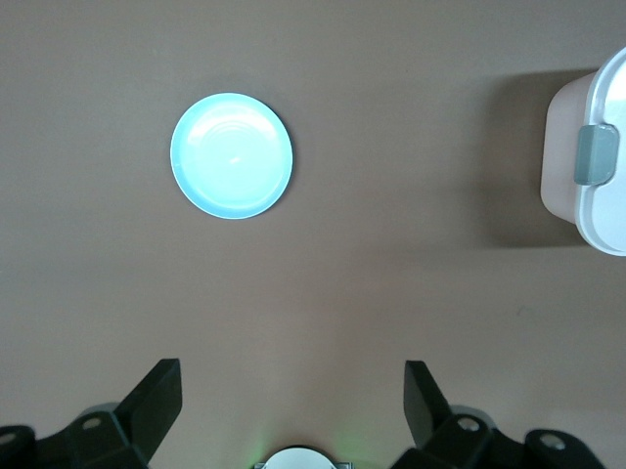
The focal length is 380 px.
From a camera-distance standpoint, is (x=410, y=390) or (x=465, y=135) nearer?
(x=410, y=390)

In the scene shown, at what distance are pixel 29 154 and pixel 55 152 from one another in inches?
1.67

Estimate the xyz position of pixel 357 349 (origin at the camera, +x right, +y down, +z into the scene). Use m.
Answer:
(0.071, 0.189, 0.648)

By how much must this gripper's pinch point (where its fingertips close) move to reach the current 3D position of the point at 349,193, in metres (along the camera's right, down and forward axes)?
(0.062, -0.131, 0.421)

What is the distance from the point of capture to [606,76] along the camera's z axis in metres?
0.392

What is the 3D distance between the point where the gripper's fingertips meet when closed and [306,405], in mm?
569

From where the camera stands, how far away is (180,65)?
553 mm

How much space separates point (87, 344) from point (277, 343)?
0.342 meters

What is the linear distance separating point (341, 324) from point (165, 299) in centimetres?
30.2

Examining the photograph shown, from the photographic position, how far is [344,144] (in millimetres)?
568

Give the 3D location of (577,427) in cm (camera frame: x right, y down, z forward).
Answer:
(46.1, 33.3, 66.3)

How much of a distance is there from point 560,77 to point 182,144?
0.555 metres

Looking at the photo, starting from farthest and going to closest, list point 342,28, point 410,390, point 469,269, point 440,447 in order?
point 469,269 → point 342,28 → point 410,390 → point 440,447

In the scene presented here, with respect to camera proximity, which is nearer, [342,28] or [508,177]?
[342,28]

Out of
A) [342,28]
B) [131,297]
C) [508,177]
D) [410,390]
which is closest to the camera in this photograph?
[410,390]

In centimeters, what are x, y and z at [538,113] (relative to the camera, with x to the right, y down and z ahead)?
(32.1, -18.1, 54.3)

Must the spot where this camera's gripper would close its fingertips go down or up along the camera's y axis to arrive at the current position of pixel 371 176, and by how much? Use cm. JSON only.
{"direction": "up", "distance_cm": 15.7}

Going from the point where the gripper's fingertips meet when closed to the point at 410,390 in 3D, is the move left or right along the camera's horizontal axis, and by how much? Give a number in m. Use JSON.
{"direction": "right", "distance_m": 0.046}

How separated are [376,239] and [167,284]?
0.355m

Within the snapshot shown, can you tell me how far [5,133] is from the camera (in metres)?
0.588

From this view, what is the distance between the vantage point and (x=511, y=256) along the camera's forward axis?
1.954 ft

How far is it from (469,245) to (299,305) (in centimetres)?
28.9

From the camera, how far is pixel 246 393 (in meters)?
0.680

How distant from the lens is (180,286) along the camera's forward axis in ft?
2.087

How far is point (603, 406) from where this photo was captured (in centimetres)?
65.1

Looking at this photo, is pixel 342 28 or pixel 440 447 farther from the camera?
pixel 342 28

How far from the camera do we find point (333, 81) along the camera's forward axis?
1.797 ft
